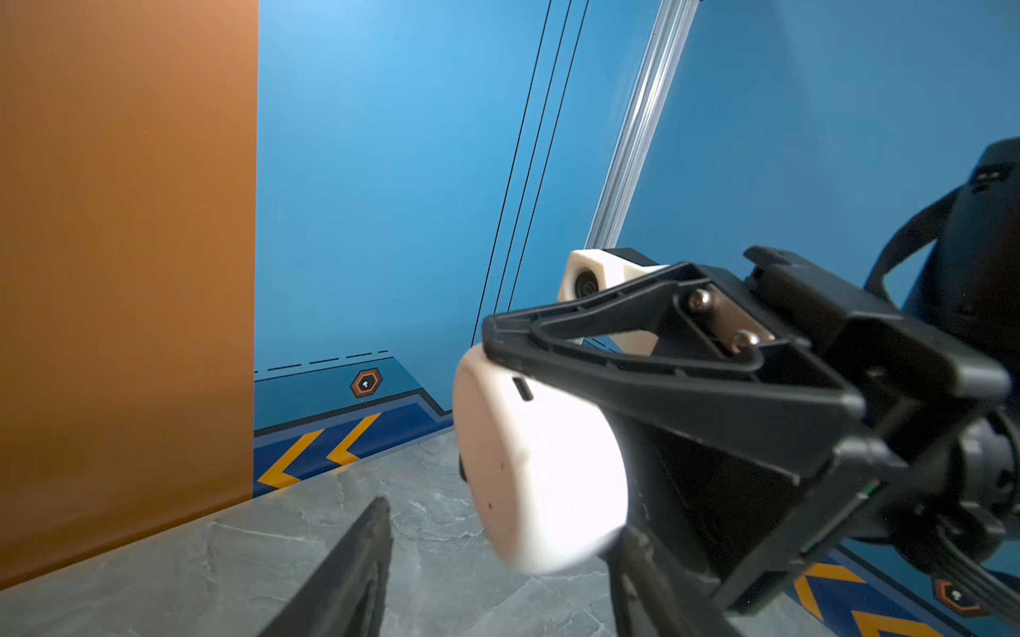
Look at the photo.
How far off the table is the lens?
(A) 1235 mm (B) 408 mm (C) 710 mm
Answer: B
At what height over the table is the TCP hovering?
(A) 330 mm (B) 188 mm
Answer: A
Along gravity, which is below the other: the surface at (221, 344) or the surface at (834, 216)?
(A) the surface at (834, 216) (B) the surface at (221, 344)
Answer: B
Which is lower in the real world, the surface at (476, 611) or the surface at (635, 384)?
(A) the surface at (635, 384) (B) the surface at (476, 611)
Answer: B
